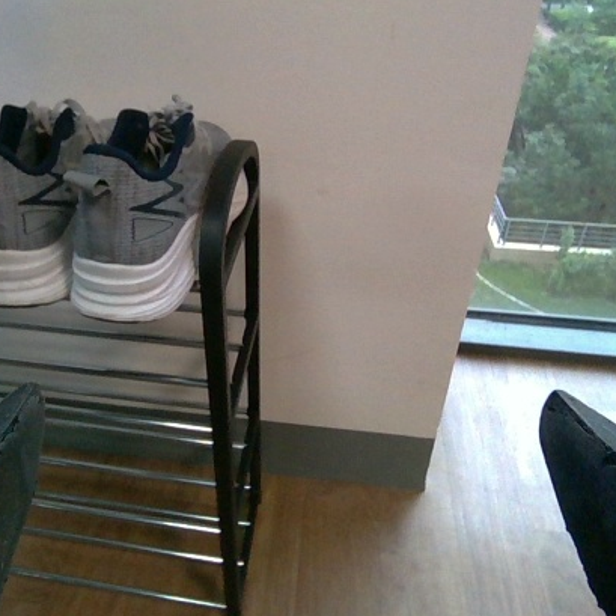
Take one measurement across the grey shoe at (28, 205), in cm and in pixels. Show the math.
Real size ≈ 13.9 cm
Edges: (21, 109), (36, 303)
Size in pixels = √((36 − 21)² + (303 − 109)²) = 195 px
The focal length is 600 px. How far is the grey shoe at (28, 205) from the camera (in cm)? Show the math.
Distance = focal length × real size / size in pixels = 600 × 13.9 / 195 = 42.8 cm
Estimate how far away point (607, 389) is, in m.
1.083
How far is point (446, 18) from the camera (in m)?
0.499
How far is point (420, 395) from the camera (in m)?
0.729
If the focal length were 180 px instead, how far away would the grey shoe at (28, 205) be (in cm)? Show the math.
Distance = focal length × real size / size in pixels = 180 × 13.9 / 195 = 12.8 cm
